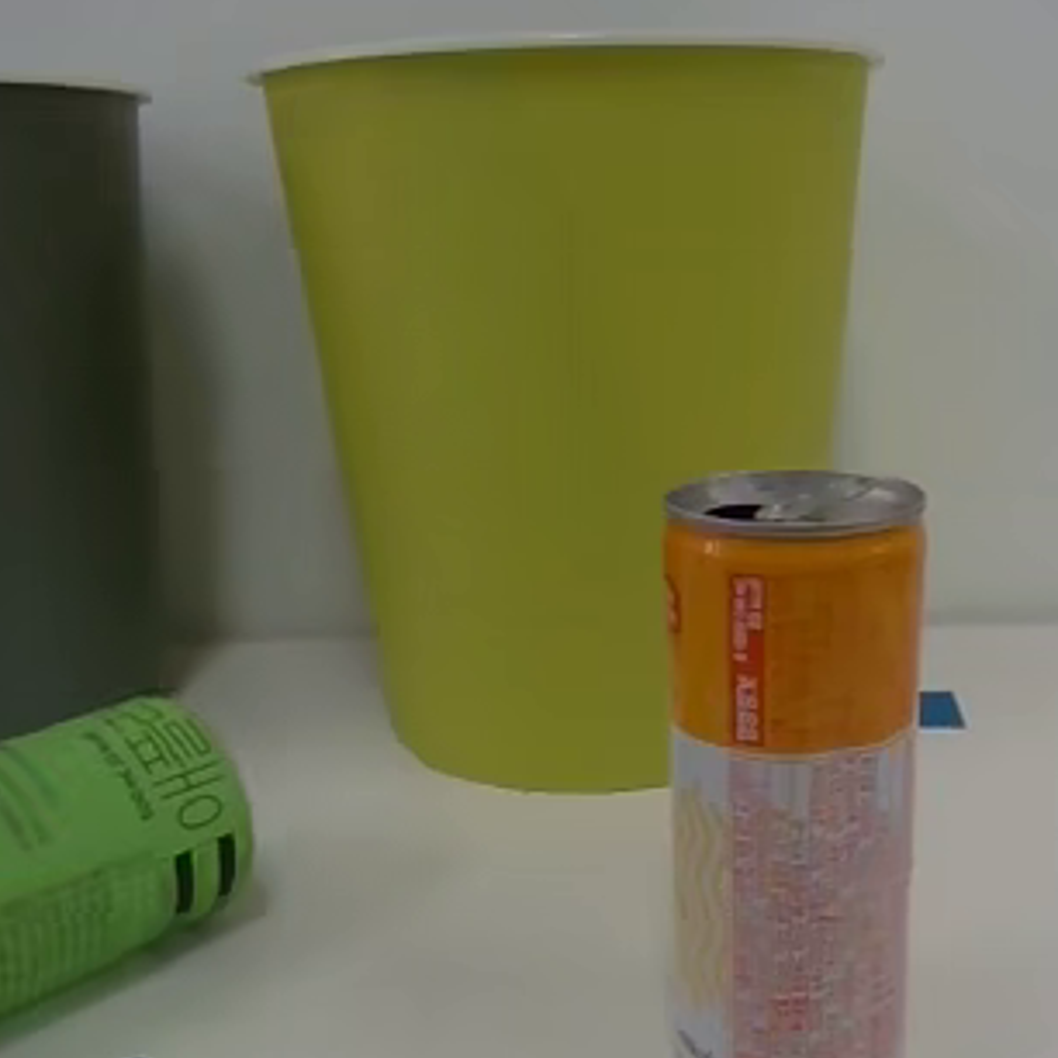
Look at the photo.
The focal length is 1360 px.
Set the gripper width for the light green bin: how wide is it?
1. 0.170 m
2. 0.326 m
1
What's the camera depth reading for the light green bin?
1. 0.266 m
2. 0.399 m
2
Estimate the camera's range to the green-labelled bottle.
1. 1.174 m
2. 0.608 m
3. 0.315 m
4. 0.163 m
3
